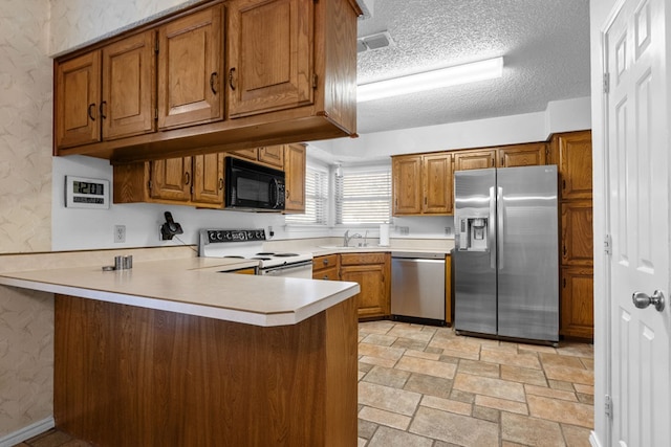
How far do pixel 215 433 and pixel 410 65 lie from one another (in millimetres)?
2832

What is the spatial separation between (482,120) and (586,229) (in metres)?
1.65

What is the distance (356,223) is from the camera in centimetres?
525

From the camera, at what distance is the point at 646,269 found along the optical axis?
4.01 ft

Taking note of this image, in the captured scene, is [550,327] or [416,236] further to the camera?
[416,236]

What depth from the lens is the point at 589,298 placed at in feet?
11.3

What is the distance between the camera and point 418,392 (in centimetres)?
241

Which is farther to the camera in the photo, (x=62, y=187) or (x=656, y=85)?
(x=62, y=187)

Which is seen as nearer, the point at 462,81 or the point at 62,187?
the point at 62,187

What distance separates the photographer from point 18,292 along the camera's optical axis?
1876mm

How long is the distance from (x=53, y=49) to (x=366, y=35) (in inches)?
75.2

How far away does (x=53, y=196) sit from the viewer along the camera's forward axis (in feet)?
6.57

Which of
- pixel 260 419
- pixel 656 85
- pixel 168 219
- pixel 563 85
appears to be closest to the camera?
pixel 656 85

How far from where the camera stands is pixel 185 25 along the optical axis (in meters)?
1.64

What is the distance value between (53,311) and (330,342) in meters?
1.79

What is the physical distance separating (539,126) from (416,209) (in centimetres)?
167

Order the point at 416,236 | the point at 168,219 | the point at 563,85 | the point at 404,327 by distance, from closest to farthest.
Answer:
1. the point at 168,219
2. the point at 563,85
3. the point at 404,327
4. the point at 416,236

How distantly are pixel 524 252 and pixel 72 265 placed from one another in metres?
3.79

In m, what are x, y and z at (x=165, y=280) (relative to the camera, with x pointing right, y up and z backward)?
(-0.82, -0.27, -1.64)

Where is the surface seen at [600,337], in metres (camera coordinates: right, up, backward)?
(1.33, -0.57, -1.71)

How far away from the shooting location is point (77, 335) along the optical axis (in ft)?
6.32

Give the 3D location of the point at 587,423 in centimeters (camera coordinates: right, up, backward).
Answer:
(151, -120, -204)

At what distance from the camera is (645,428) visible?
122 centimetres
